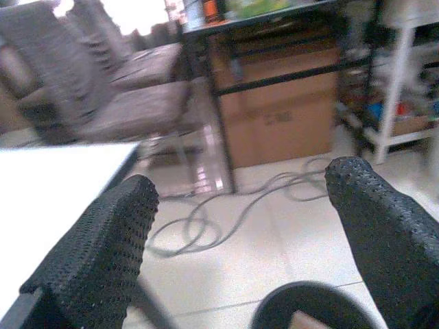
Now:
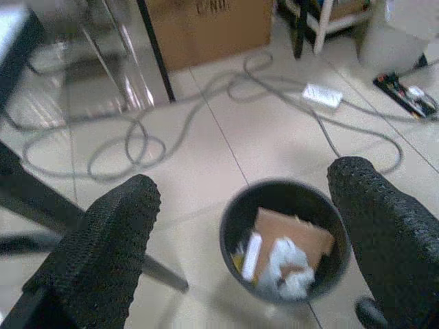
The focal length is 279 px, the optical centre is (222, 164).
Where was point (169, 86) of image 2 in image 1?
[234, 179]
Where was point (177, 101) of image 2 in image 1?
[239, 192]
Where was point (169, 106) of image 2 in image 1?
[231, 196]
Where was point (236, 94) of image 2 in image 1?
[295, 193]
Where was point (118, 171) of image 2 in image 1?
[174, 248]
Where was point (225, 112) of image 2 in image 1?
[280, 209]
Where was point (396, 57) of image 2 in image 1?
out of view
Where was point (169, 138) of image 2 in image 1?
[224, 226]
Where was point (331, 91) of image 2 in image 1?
hidden
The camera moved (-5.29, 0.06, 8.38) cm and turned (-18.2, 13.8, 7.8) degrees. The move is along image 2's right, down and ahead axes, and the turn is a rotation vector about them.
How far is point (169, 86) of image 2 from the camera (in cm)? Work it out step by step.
In image 1: (234, 179)
Lens distortion: small
Without the rotation = (234, 179) rotated by (18.2, -13.8, -7.8) degrees = (161, 91)
Parallax in x = 161 − 169 = -8 px, too small to triangulate
Depth ≈ 104.8 cm
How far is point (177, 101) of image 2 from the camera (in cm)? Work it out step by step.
In image 1: (239, 192)
Lens distortion: small
Without the rotation = (239, 192) rotated by (18.2, -13.8, -7.8) degrees = (168, 104)
Parallax in x = 168 − 177 = -9 px, too small to triangulate
Depth ≈ 110.7 cm
